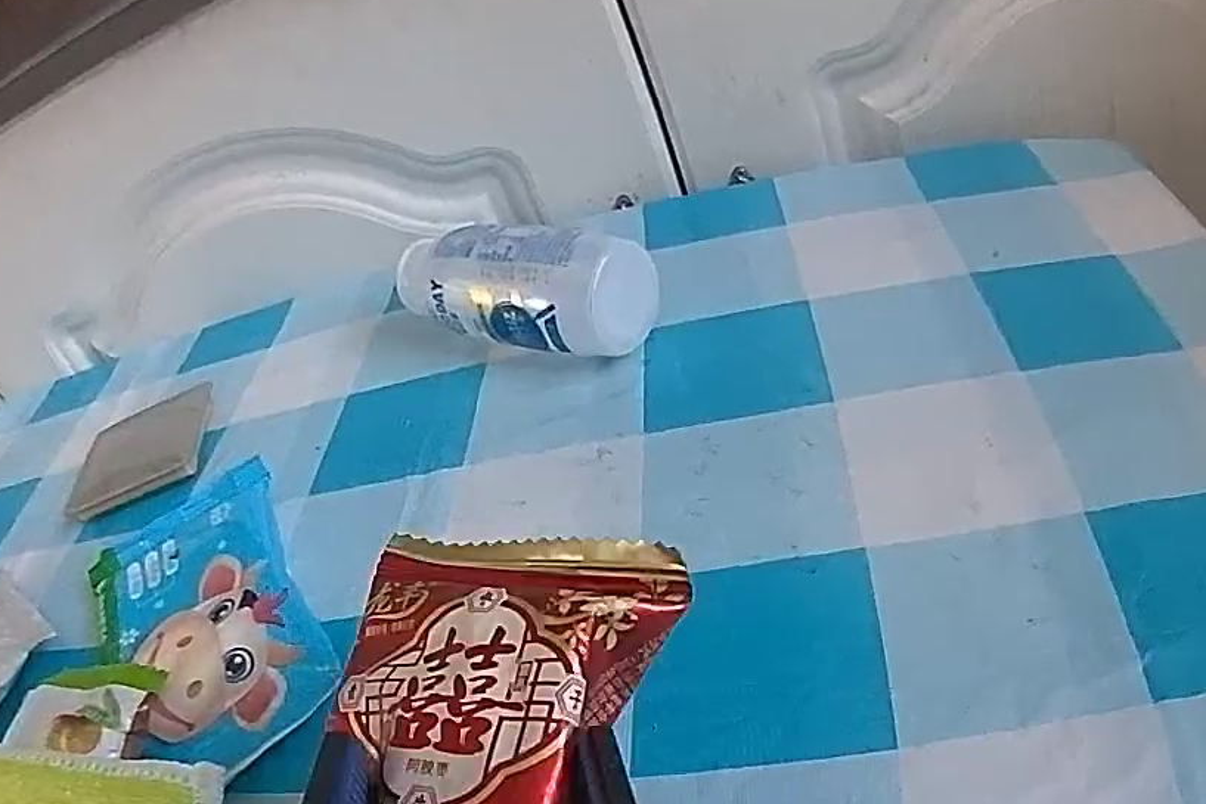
Find the blue cartoon wrapper at [198, 602] in the image. Is the white bottle at [560, 289] to the right or left of it?
A) left
B) right
B
Thinking about the blue cartoon wrapper at [198, 602], would the red snack wrapper at [486, 649] need to go farther away from the camera or closer to the camera to end up in the same spot?
A) closer
B) farther
B
in the image, relative to the red snack wrapper at [486, 649], is the blue cartoon wrapper at [198, 602] left or right?
A) right
B) left
B
Does the white bottle at [560, 289] stay within the width that fits between gripper fingers opened to 4 in?
A) Yes
B) No
A
